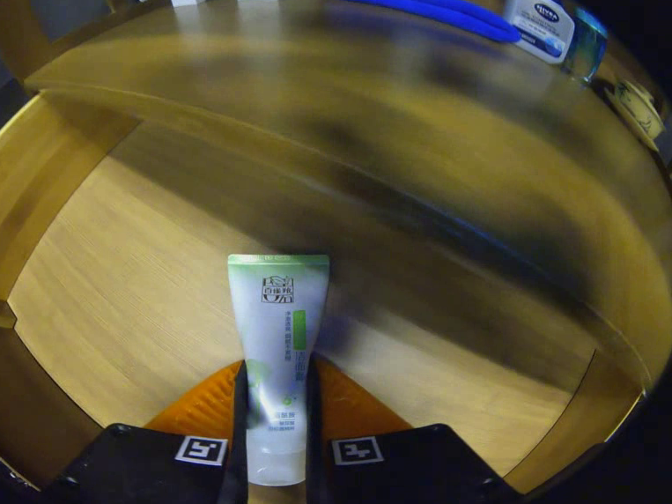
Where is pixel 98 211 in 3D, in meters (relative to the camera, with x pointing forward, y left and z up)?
(0.164, 0.179, 0.037)

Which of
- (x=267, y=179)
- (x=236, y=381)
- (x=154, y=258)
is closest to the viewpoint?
(x=236, y=381)

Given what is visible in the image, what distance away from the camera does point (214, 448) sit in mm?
58

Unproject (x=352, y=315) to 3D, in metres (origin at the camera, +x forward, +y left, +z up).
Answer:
(0.160, -0.010, -0.041)

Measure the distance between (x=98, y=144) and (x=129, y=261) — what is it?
12.9 centimetres

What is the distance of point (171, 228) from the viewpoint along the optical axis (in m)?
0.17

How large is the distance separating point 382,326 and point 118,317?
163mm

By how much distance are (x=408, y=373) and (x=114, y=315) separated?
18.6 centimetres

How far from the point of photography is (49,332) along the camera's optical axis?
0.12m

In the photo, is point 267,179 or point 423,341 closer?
point 423,341

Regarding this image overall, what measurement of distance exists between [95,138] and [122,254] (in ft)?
0.41

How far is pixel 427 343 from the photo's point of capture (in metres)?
0.16

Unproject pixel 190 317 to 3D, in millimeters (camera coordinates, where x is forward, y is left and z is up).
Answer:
(147, 82, -44)

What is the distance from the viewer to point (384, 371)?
15.0 cm

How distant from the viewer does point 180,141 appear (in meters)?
0.20

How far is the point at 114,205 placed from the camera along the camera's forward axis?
0.549ft

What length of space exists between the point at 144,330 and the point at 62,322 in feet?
0.26

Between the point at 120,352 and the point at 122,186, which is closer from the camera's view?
the point at 120,352

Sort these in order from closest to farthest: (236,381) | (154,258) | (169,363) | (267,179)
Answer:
(236,381) → (169,363) → (154,258) → (267,179)

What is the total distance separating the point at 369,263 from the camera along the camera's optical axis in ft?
0.57

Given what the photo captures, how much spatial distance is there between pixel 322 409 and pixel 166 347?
0.10 metres

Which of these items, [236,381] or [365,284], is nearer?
[236,381]

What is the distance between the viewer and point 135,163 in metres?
0.18
